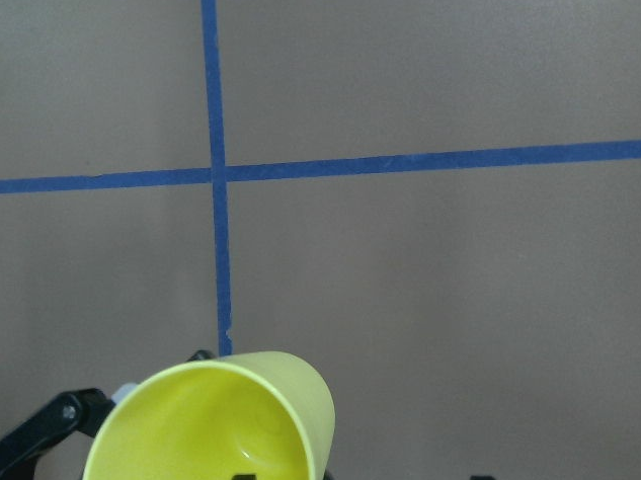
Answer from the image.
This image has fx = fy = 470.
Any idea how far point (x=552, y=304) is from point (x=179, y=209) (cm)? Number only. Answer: 24
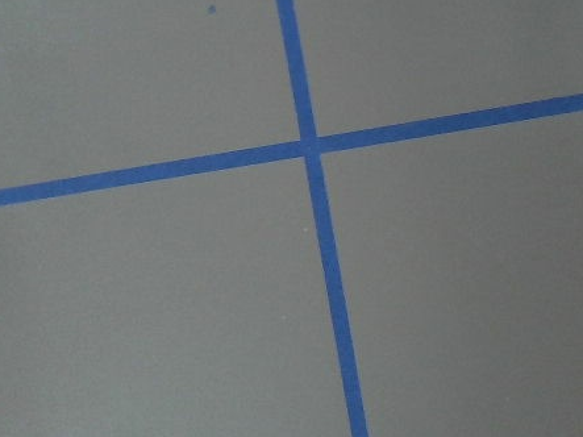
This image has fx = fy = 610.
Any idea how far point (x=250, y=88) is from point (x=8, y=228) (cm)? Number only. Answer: 17
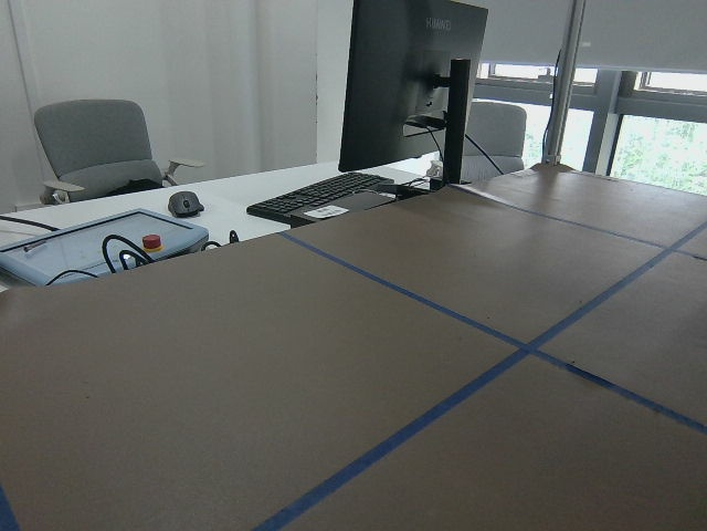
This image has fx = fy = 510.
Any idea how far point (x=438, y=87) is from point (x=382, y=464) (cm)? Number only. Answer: 89
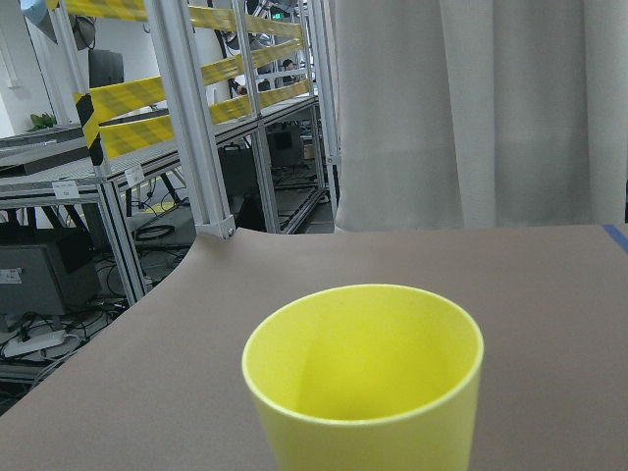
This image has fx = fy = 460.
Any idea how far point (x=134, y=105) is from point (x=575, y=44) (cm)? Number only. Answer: 117
